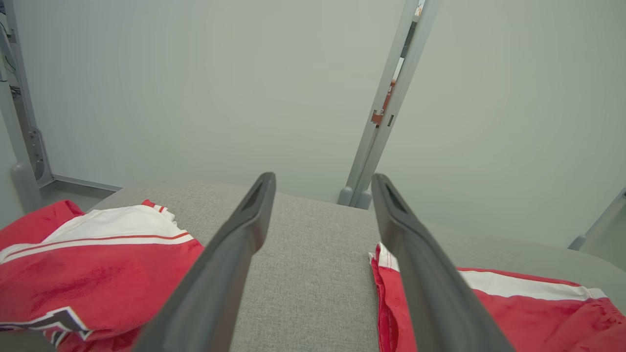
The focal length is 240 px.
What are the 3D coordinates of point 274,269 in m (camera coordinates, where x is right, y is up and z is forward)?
(-0.045, -0.119, 0.279)

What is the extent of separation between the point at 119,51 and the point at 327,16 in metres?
0.540

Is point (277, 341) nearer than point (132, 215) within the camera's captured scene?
Yes

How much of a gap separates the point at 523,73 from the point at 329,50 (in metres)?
0.535

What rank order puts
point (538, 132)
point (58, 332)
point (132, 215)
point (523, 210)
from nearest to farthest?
point (58, 332), point (132, 215), point (538, 132), point (523, 210)

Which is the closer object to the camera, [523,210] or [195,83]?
[195,83]

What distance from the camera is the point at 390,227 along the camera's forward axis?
0.083 metres

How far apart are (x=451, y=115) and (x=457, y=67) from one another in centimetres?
13.0

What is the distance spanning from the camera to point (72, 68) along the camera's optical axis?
0.611m

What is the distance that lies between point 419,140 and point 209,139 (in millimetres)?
627

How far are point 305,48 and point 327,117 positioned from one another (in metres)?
0.188

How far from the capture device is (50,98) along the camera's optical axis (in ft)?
2.109

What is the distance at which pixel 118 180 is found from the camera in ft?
2.507

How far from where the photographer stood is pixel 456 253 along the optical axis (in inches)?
15.12

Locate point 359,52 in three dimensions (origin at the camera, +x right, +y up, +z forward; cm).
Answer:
(11.9, 29.9, 61.2)

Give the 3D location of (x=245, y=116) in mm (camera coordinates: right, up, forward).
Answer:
(-190, 149, 680)

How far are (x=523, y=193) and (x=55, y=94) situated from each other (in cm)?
149.3

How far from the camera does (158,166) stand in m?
0.745

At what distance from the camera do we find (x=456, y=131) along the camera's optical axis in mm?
706

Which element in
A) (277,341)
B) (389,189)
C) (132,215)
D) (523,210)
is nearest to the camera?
(389,189)

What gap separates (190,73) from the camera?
2.057ft

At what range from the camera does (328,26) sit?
586 millimetres

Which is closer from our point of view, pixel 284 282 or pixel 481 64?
pixel 284 282
